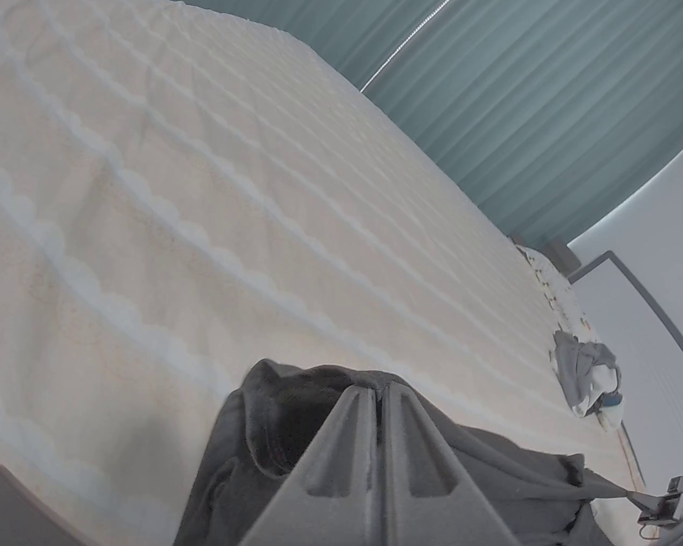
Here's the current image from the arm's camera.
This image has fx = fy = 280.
Point (448, 109) lies at roughly 1277 millimetres from the camera.
Looking through the camera, point (613, 348) is about 957 millimetres away.
Point (587, 143) lies at roughly 1150 millimetres from the camera.
